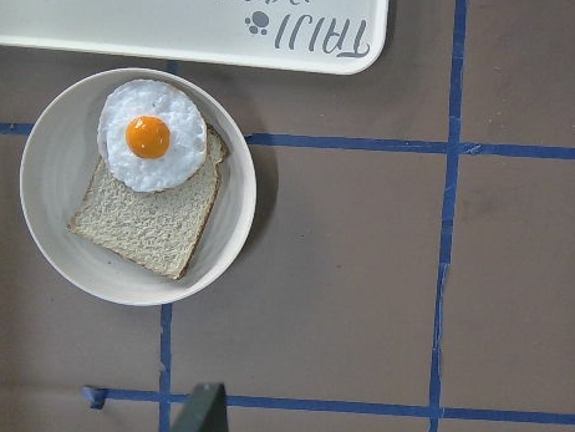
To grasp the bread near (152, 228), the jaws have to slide left.
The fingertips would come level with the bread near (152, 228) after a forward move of 33 cm.
